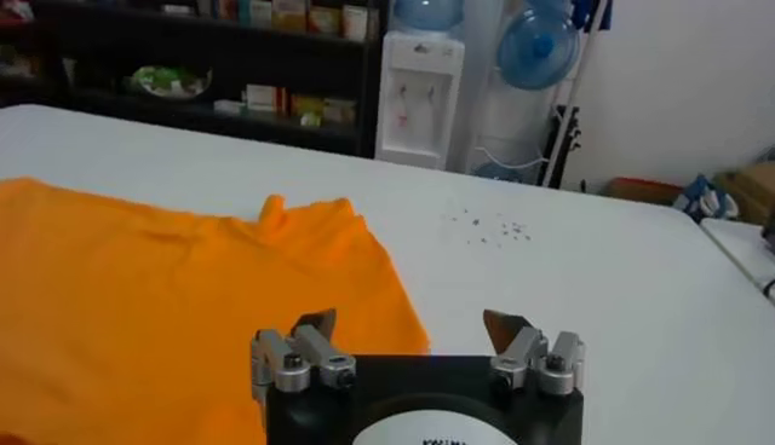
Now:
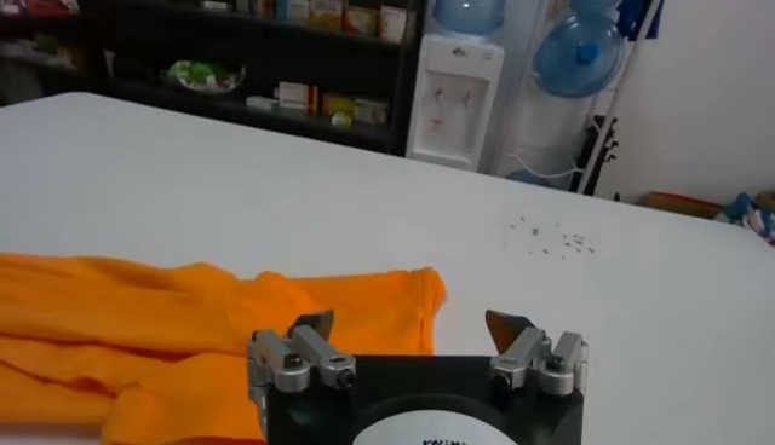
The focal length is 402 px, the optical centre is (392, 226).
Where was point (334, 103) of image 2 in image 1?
[303, 103]
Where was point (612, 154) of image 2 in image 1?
[576, 142]
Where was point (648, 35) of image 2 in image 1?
[601, 27]
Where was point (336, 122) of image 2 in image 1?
[304, 123]
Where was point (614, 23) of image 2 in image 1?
[569, 16]
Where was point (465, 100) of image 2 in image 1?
[430, 96]
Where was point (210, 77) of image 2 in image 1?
[175, 83]
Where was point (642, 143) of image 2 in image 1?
[604, 131]
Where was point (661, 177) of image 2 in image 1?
[624, 163]
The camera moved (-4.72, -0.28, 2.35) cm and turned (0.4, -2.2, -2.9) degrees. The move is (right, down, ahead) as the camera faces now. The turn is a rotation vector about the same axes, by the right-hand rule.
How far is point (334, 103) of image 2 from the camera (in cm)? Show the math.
Match in image 1: (303, 103)
Lens distortion: small
With the camera's turn undone = (303, 103) rotated by (-0.4, 2.2, 2.9) degrees = (325, 103)
Disparity in x = 325 − 334 = -9 px, too small to triangulate
Depth by eye ≈ 183.6 cm
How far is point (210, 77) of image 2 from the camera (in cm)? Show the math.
Match in image 1: (175, 83)
Lens distortion: small
With the camera's turn undone = (175, 83) rotated by (-0.4, 2.2, 2.9) degrees = (202, 79)
Disparity in x = 202 − 210 = -8 px, too small to triangulate
Depth by eye ≈ 174.3 cm
